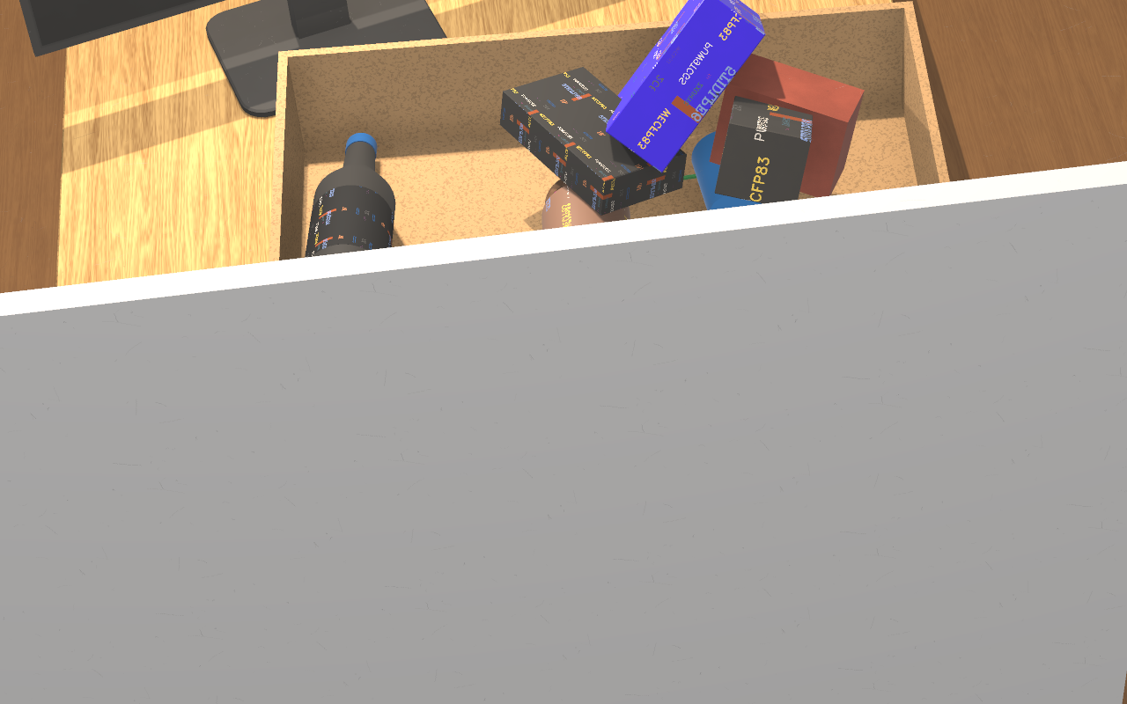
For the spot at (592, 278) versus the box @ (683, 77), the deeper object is the box @ (683, 77).
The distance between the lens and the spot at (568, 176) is 7.9 feet.
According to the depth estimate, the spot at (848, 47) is 8.4 feet from the camera.
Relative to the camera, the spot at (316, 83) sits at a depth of 8.4 feet.
